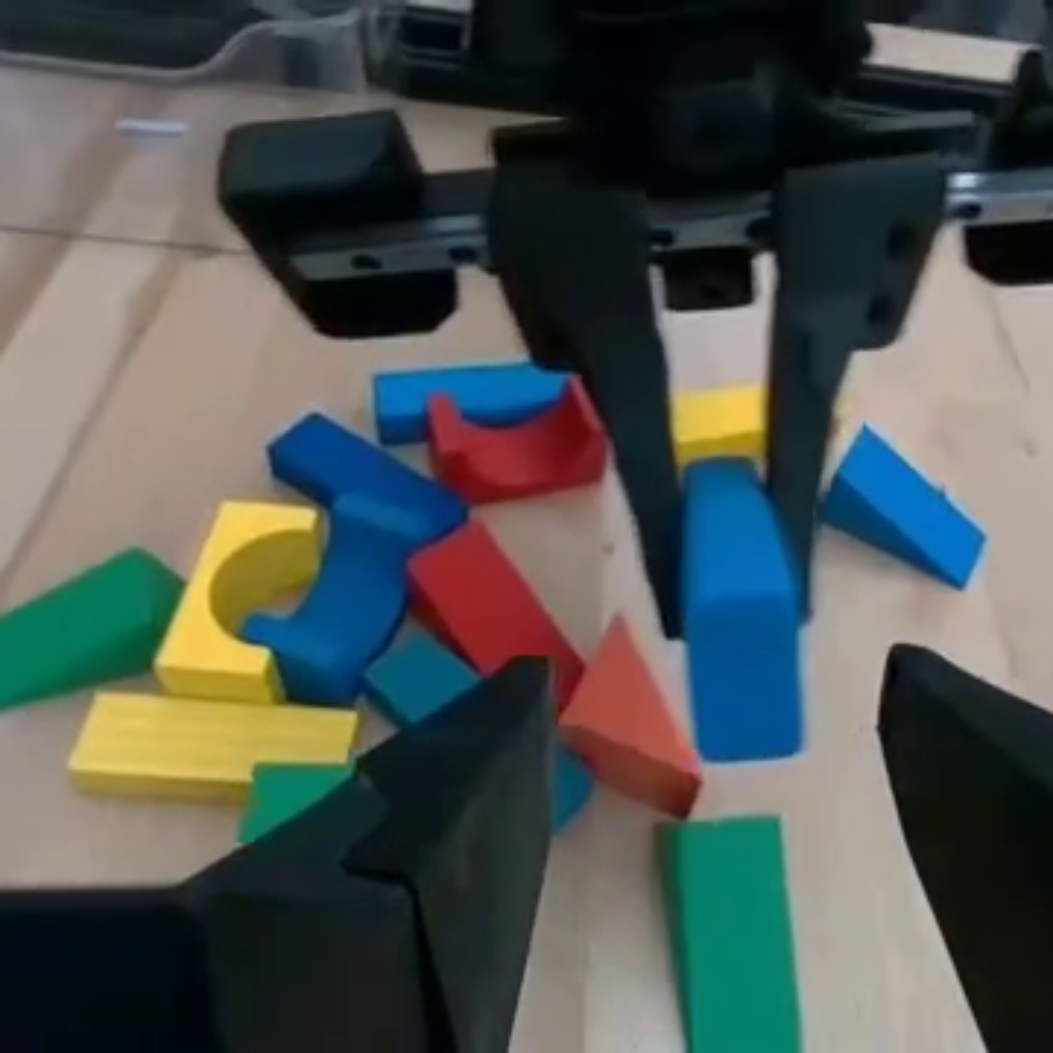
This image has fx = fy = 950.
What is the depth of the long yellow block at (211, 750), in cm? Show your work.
True size ≈ 2.6 cm
Opposite edges: (208, 798), (215, 702)
Size in pixels = √((215 − 208)² + (798 − 702)²) = 96 px
Distance = focal length × true size ÷ size in pixels = 950 × 2.6 ÷ 96 = 25.7 cm
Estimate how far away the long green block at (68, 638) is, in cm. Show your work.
True size ≈ 3.0 cm
Opposite edges: (47, 596), (92, 685)
Size in pixels = √((92 − 47)² + (685 − 596)²) = 100 px
Distance = focal length × true size ÷ size in pixels = 950 × 3.0 ÷ 100 = 28.5 cm
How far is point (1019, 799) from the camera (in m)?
0.077
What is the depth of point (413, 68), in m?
0.509
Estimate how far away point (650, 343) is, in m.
0.168
